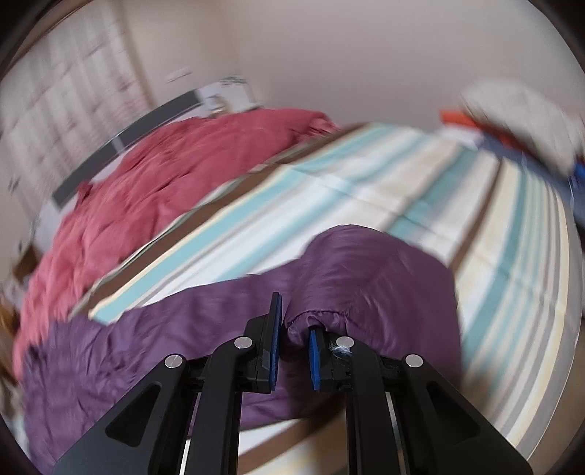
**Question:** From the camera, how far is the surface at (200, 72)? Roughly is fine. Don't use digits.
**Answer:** one hundred seventy-two centimetres

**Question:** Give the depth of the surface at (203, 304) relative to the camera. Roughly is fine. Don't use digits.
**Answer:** twenty centimetres

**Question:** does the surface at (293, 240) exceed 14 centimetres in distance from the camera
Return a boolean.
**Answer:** true

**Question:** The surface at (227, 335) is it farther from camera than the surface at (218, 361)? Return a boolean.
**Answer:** true

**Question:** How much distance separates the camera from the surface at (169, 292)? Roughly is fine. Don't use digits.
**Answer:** twenty-four centimetres

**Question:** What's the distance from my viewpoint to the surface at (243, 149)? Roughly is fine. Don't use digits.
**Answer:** sixty-two centimetres

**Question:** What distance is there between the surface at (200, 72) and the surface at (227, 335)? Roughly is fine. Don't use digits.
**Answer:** two hundred sixty-one centimetres

